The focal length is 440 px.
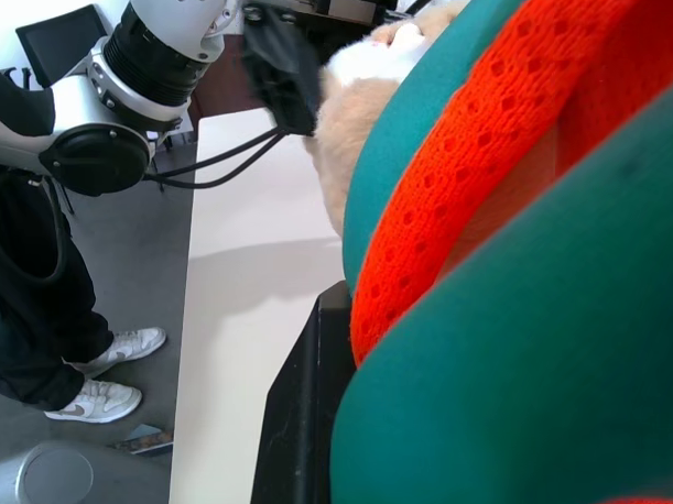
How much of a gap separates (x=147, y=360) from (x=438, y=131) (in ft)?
3.55

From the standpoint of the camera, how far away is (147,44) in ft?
0.79

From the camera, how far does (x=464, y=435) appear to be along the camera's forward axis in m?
0.05

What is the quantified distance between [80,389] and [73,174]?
0.79m

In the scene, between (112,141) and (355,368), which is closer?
(355,368)

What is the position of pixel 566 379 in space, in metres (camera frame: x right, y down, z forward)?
(0.024, 0.013, 0.044)

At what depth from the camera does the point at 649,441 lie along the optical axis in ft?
0.15

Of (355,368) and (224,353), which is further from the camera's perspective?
(224,353)

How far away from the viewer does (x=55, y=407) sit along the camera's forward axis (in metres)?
0.89

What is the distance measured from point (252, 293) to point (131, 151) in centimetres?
13.4

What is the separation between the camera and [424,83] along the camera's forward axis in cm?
6.1

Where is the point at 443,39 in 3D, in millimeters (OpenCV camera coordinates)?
(16, -31, 64)

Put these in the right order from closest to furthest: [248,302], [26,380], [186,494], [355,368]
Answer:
1. [355,368]
2. [186,494]
3. [248,302]
4. [26,380]

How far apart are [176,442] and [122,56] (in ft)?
0.75

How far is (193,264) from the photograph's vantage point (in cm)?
37.7

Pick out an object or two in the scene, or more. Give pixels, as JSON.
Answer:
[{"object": "black chair", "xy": [61, 35]}]

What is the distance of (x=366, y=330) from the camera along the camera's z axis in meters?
0.06

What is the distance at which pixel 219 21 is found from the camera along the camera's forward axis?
234mm
